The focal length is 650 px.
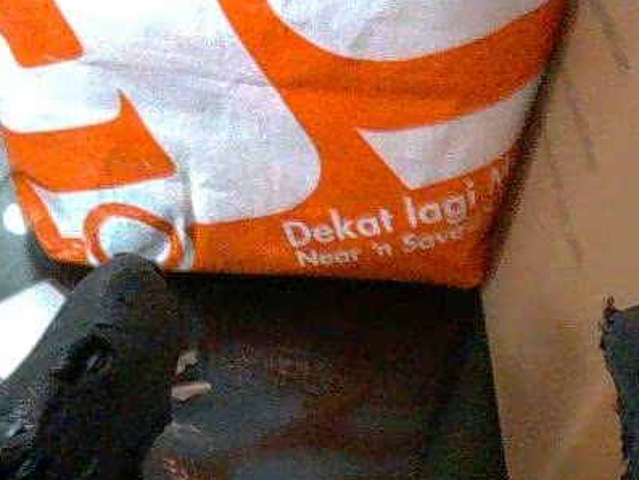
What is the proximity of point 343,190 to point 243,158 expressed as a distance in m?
0.049

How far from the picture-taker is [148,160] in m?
0.313

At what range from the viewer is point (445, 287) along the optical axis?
14.75 inches

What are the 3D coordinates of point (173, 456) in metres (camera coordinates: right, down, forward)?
(-0.066, 0.098, 0.294)

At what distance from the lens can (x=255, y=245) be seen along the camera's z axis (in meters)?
0.336

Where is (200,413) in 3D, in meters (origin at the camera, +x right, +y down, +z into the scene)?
(-0.057, 0.083, 0.310)

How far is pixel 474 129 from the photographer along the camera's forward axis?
0.293m

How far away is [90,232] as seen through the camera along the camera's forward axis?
1.142 ft

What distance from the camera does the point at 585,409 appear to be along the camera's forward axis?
0.219 m

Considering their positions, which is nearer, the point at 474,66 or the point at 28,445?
the point at 28,445

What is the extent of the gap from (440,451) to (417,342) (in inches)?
2.54

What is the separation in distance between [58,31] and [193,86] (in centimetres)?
6.2

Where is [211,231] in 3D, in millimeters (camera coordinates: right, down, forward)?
(-55, -4, 333)

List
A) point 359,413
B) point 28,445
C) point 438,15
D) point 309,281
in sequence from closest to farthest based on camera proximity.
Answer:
point 28,445 → point 438,15 → point 359,413 → point 309,281

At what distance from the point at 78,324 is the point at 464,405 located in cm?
26.9

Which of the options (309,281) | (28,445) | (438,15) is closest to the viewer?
(28,445)

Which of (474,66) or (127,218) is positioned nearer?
(474,66)

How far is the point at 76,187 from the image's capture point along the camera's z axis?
1.091ft

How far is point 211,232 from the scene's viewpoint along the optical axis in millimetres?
334

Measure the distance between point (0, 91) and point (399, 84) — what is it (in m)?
0.192

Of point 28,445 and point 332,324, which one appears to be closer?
point 28,445

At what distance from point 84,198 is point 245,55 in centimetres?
12.1

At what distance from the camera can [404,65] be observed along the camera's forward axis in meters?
0.271
